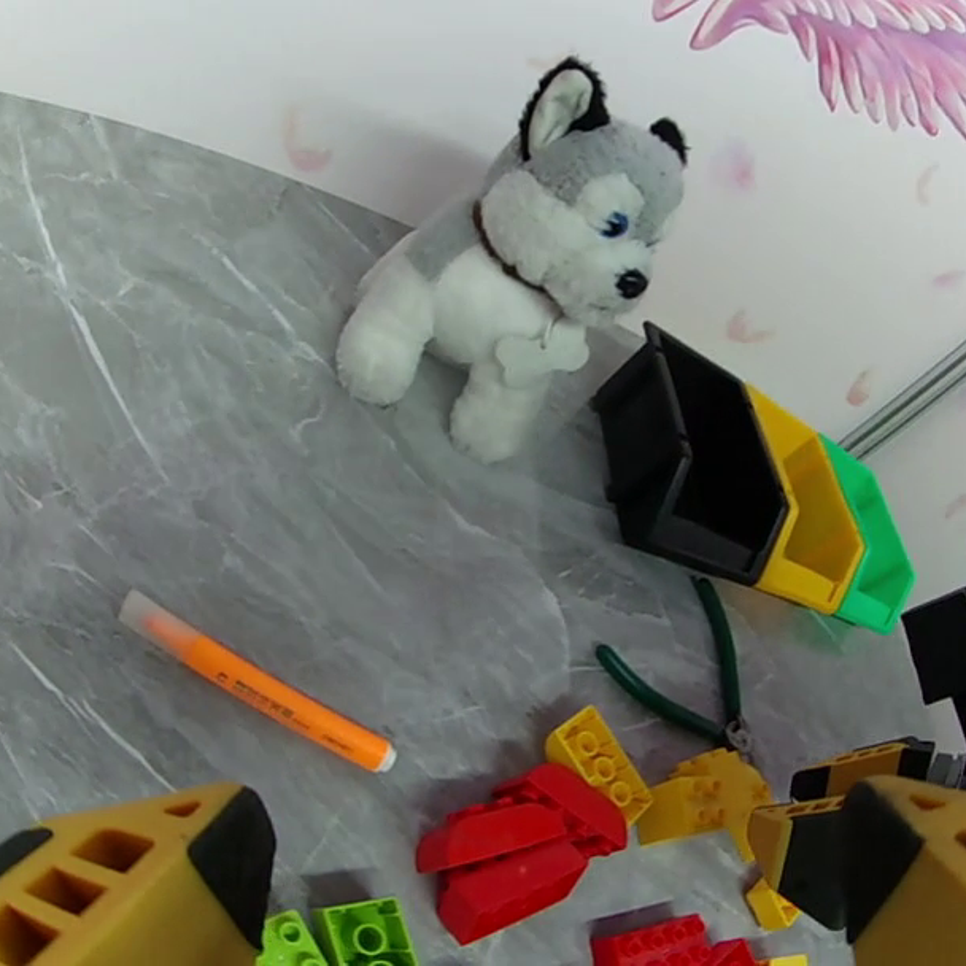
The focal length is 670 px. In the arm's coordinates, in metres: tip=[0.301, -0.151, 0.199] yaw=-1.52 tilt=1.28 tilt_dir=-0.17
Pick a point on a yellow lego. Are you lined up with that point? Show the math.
Yellow lego: at (583, 742)
Spot straight below the gripper: (265, 888)
Gap right in the picture ≈ 0.144 m
Gap up in the picture ≈ 0.101 m
Picture right, in the arm's axes = (cos(yaw), sin(yaw)) = (cos(-1.52), sin(-1.52)) = (0.051, -0.999)
Picture up, in the arm's axes = (-sin(yaw), cos(yaw)) = (0.999, 0.051)
Move = gap right × picture right + gap up × picture up = 0.144 × (0.051, -0.999) + 0.101 × (0.999, 0.051) = (0.108, -0.139) m
Goal = tip + move = (0.301, -0.151) + (0.108, -0.139) = (0.409, -0.290) m
Distance to move = √(0.108² + (-0.139)²) = 0.176 m
Lined up (within 0.02 m)? 0.176 ≥ 0.02, so no
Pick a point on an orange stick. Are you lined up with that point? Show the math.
Orange stick: at (251, 685)
Spot straight below the gripper: (265, 888)
Gap right in the picture ≈ -0.023 m
Gap up in the picture ≈ 0.081 m
Picture right, in the arm's axes = (cos(yaw), sin(yaw)) = (cos(-1.52), sin(-1.52)) = (0.051, -0.999)
Picture up, in the arm's axes = (-sin(yaw), cos(yaw)) = (0.999, 0.051)
Move = gap right × picture right + gap up × picture up = -0.023 × (0.051, -0.999) + 0.081 × (0.999, 0.051) = (0.080, 0.027) m
Goal = tip + move = (0.301, -0.151) + (0.080, 0.027) = (0.381, -0.124) m
Distance to move = √(0.080² + 0.027²) = 0.084 m
Lined up (within 0.02 m)? 0.084 ≥ 0.02, so no
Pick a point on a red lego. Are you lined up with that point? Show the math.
Red lego: at (596, 823)
Spot straight below the gripper: (265, 888)
Gap right in the picture ≈ 0.138 m
Gap up in the picture ≈ 0.052 m
Picture right, in the arm's axes = (cos(yaw), sin(yaw)) = (cos(-1.52), sin(-1.52)) = (0.051, -0.999)
Picture up, in the arm's axes = (-sin(yaw), cos(yaw)) = (0.999, 0.051)
Move = gap right × picture right + gap up × picture up = 0.138 × (0.051, -0.999) + 0.052 × (0.999, 0.051) = (0.059, -0.135) m
Goal = tip + move = (0.301, -0.151) + (0.059, -0.135) = (0.360, -0.286) m
Distance to move = √(0.059² + (-0.135)²) = 0.147 m
Lined up (within 0.02 m)? 0.147 ≥ 0.02, so no
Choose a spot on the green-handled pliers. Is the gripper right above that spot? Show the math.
Green-handled pliers: at (733, 733)
Spot straight below the gripper: (265, 888)
Gap right in the picture ≈ 0.278 m
Gap up in the picture ≈ 0.136 m
Picture right, in the arm's axes = (cos(yaw), sin(yaw)) = (cos(-1.52), sin(-1.52)) = (0.051, -0.999)
Picture up, in the arm's axes = (-sin(yaw), cos(yaw)) = (0.999, 0.051)
Move = gap right × picture right + gap up × picture up = 0.278 × (0.051, -0.999) + 0.136 × (0.999, 0.051) = (0.150, -0.271) m
Goal = tip + move = (0.301, -0.151) + (0.150, -0.271) = (0.451, -0.422) m
Distance to move = √(0.150² + (-0.271)²) = 0.310 m
Lined up (within 0.02 m)? 0.310 ≥ 0.02, so no
